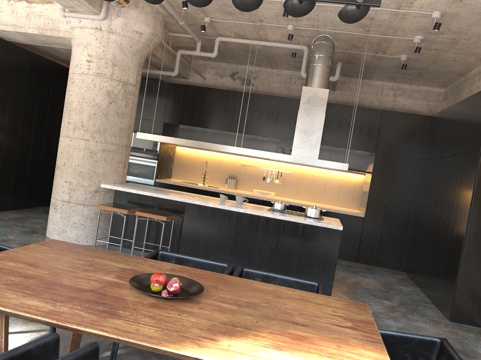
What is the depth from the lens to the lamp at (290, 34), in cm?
640.8
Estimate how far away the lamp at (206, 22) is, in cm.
665.2
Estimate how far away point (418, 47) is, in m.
6.04
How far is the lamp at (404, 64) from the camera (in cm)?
703.5
